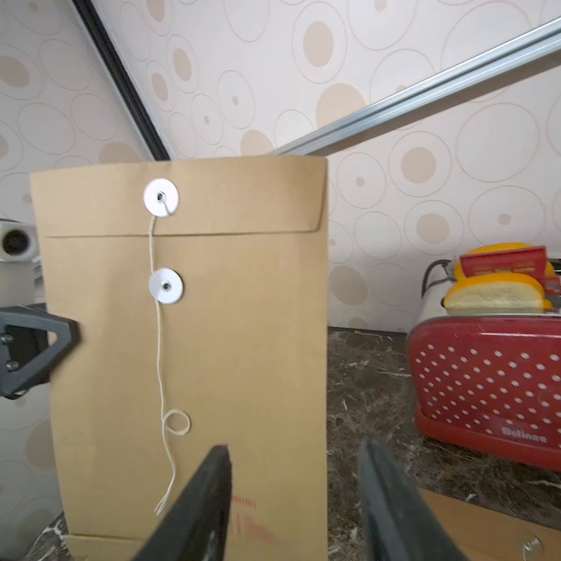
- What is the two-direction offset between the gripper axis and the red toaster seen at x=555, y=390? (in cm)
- It's 26.7 centimeters to the right and 15.5 centimeters down.
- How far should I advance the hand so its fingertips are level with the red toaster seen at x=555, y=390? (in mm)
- 183 millimeters from the fingertips.
